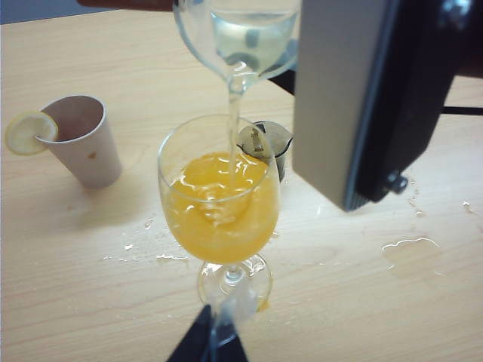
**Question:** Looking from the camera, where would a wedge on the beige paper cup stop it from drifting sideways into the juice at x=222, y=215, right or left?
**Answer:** right

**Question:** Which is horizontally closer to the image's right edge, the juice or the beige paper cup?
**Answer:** the juice

